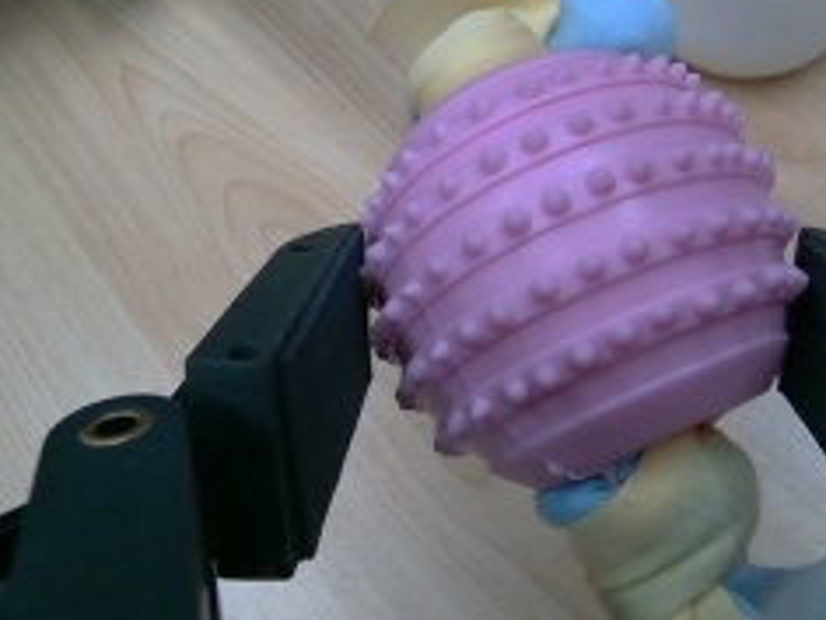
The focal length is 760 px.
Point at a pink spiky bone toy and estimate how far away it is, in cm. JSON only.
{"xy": [582, 281], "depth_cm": 8.0}
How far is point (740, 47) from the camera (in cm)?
20.7
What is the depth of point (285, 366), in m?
0.072
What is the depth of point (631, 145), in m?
0.086
